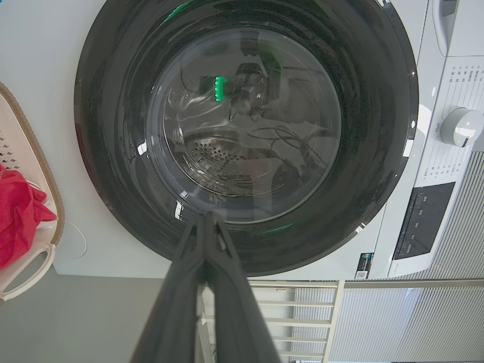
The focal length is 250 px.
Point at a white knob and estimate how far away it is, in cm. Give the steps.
Location: (462, 126)
Edge pixels: (444, 121), (480, 132)
Size in the image = sqrt((480 - 444)^2 + (132 - 121)^2) = 38 px
Physical size ≈ 4.9 cm
Distance = focal length * physical size / size in the image = 250 * 4.9 / 38 = 32.2 cm
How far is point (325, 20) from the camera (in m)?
0.28
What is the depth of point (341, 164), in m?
0.35
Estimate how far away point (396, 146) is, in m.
0.29
